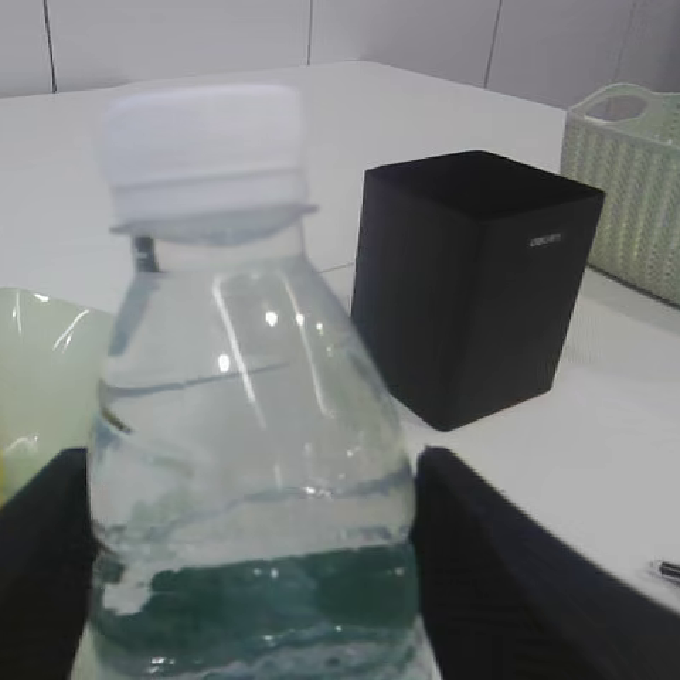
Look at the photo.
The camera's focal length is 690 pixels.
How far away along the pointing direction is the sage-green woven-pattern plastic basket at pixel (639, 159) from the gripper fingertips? around 30.6 cm
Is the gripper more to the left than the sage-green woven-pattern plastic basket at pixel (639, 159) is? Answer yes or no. yes
